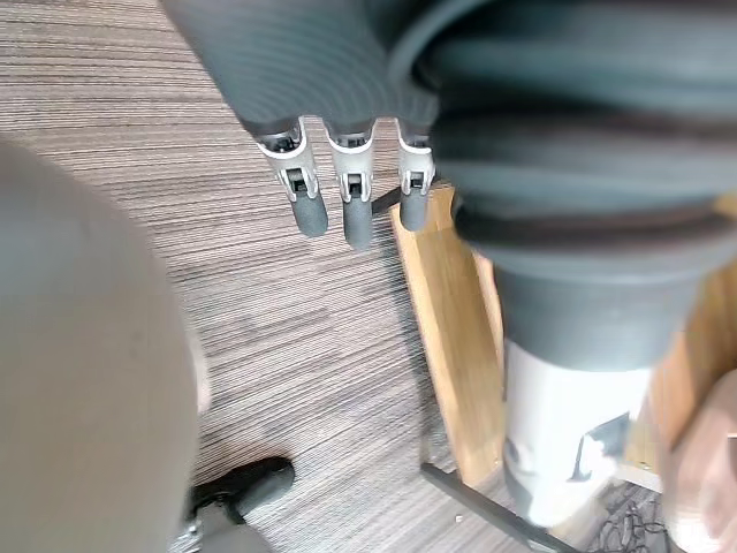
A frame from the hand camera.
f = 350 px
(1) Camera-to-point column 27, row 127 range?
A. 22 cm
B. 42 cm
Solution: B. 42 cm
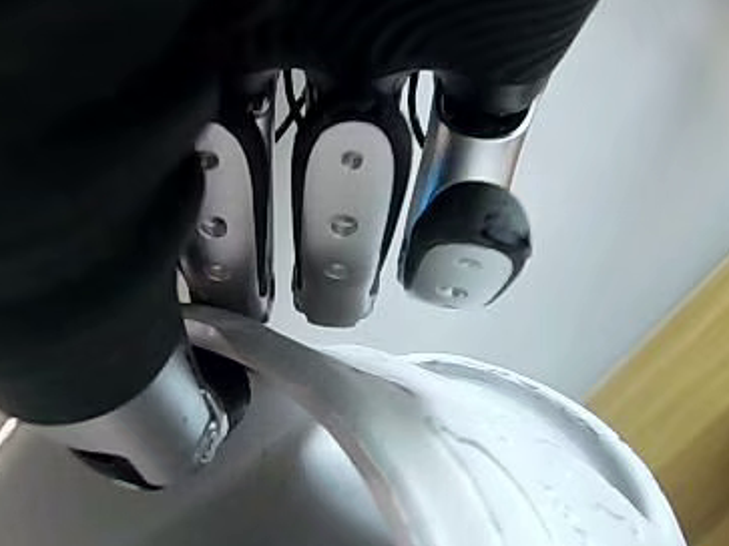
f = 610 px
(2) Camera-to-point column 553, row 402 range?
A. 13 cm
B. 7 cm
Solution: A. 13 cm
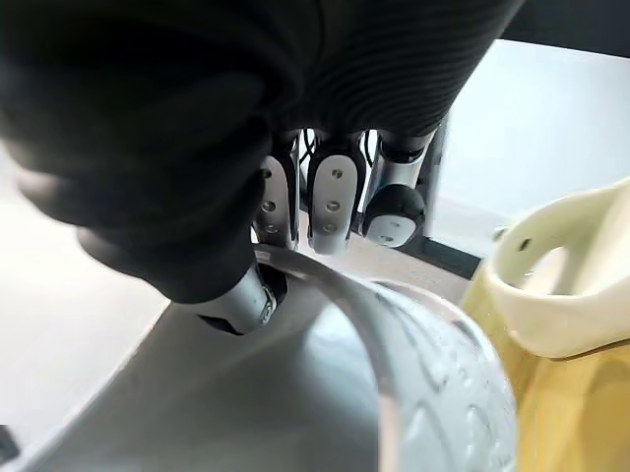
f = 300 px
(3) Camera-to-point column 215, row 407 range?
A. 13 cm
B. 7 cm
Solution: A. 13 cm
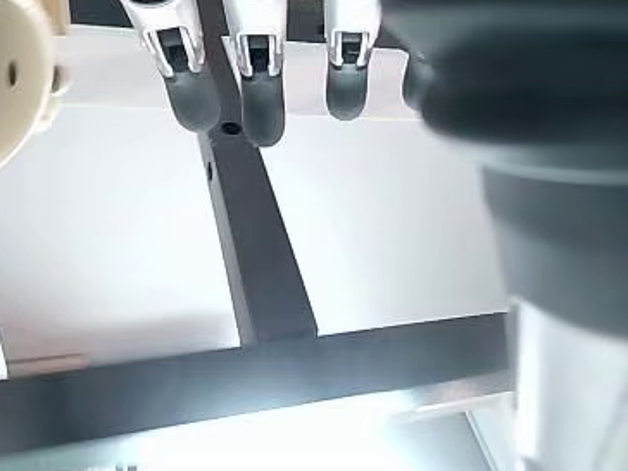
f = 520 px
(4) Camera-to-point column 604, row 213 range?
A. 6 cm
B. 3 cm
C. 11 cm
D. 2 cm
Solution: A. 6 cm
